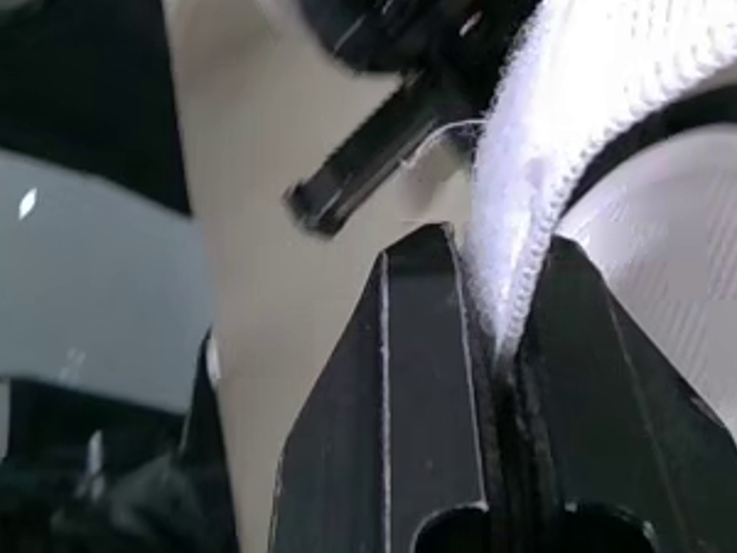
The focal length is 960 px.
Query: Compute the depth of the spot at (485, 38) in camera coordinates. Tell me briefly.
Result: Somewhere near 0.171m.
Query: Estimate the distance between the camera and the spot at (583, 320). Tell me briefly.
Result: It's about 0.074m away.
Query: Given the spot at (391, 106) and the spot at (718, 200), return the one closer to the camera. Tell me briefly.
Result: The spot at (718, 200), by the look of it.
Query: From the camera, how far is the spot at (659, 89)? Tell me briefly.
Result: It's roughly 0.064m from the lens.
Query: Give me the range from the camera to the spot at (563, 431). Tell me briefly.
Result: I'd say 0.066m.
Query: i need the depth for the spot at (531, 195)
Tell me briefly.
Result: Looks like 0.071m.
